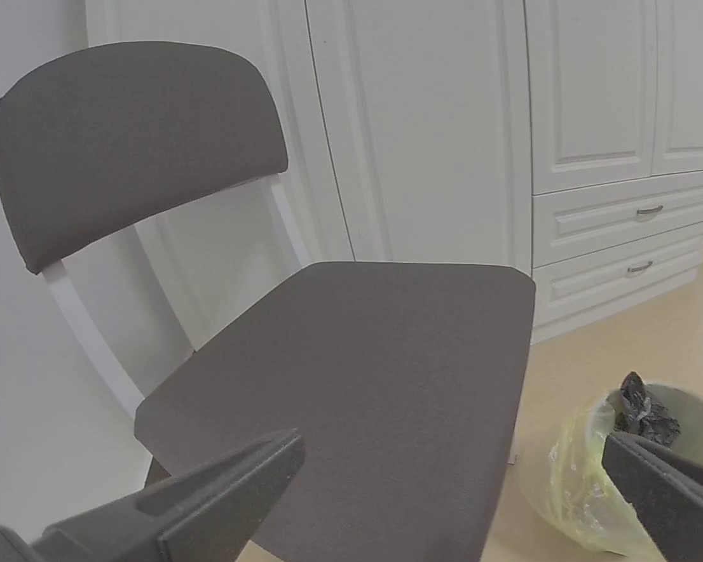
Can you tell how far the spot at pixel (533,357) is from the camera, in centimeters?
Maybe 79.6 centimeters.
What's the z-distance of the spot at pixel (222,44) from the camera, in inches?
That's 18.9 inches.
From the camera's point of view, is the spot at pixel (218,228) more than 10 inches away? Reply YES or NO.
YES.
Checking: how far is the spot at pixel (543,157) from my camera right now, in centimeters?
58.4 centimeters.
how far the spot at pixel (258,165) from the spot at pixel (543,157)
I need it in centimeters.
~54.9 centimeters
